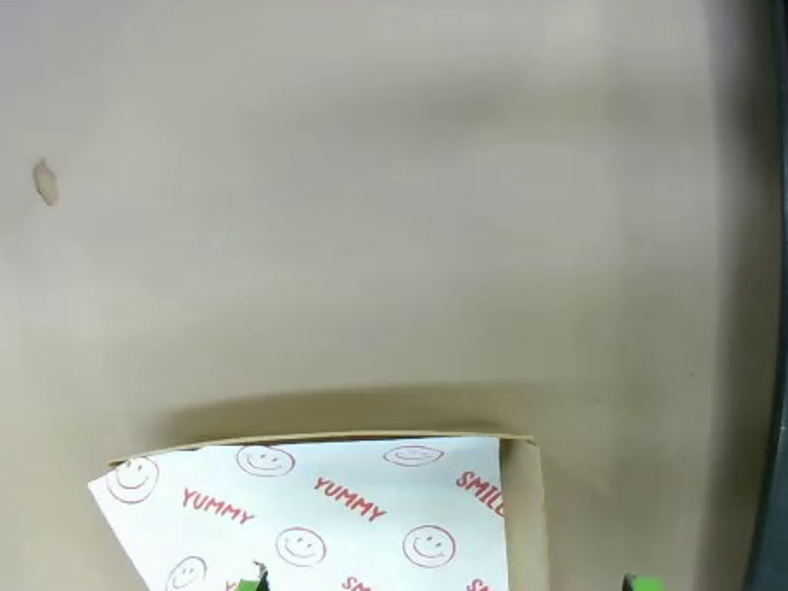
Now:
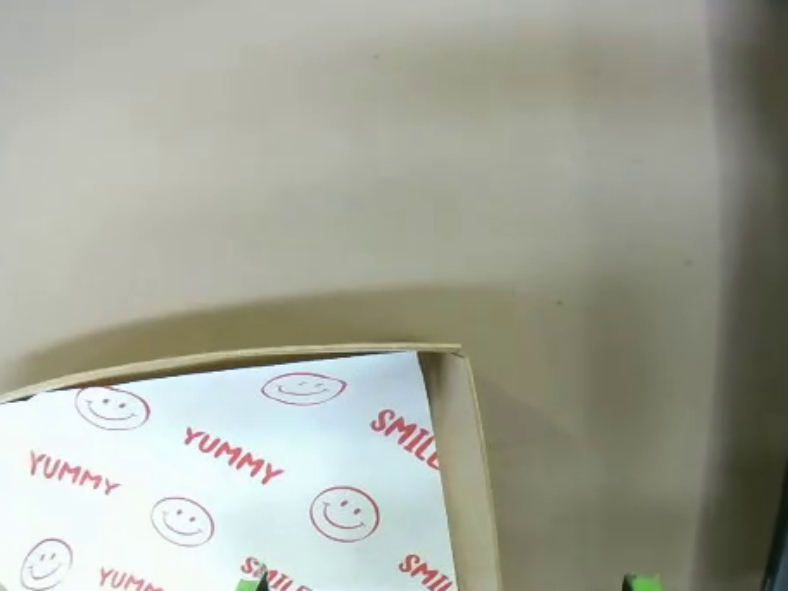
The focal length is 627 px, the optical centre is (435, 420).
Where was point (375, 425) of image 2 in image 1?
[459, 482]
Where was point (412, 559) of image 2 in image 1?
[477, 582]
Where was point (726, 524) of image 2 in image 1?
[719, 565]
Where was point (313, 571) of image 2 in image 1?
[399, 589]
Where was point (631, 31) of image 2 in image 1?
[664, 202]
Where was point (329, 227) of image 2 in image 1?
[436, 337]
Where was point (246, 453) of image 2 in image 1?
[360, 498]
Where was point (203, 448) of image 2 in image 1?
[327, 492]
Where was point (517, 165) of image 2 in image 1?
[575, 300]
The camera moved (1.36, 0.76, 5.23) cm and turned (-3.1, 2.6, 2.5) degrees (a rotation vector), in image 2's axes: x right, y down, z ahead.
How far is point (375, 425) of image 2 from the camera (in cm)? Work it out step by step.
Match in image 1: (459, 482)
Lens distortion: small
Corrected for the turn = (459, 482) rotated by (3.1, -2.6, -2.5) degrees = (432, 447)
Disparity in x = 432 − 375 = 57 px
Pixels from centre = 432 − 435 = -3 px
Depth = (focal length × move right − pixels from centre × move ahead) ÷ disparity = (627 × 1.36 − (-3) × 5.23) ÷ 57 = (852.72 − (-15.69)) ÷ 57 = 868.41 ÷ 57 = 15.2 cm
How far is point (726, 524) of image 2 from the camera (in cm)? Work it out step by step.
Match in image 1: (719, 565)
Lens distortion: too large to triangulate
Depth by eye ≈ 15.8 cm
